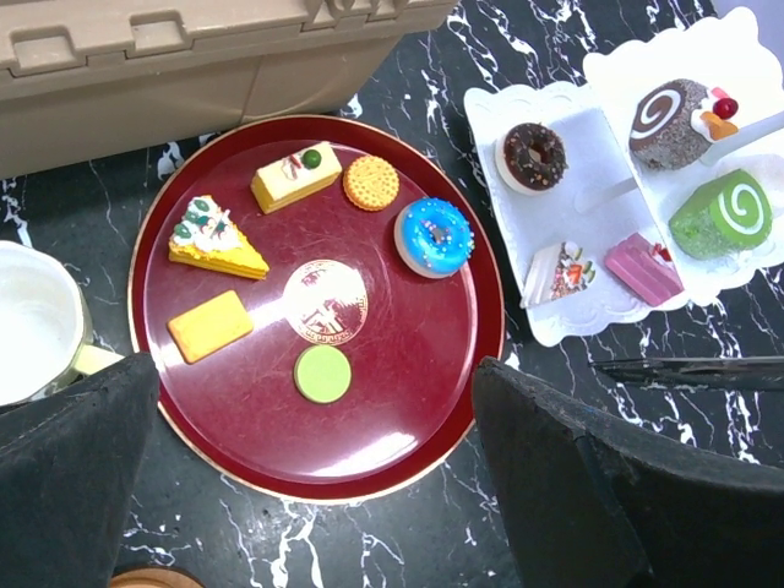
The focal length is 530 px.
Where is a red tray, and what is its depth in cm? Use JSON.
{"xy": [412, 325], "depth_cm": 44.7}
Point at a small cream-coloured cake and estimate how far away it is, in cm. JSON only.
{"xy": [299, 174], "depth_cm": 40.3}
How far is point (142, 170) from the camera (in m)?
0.407
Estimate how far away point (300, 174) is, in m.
0.403
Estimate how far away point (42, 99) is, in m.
0.283
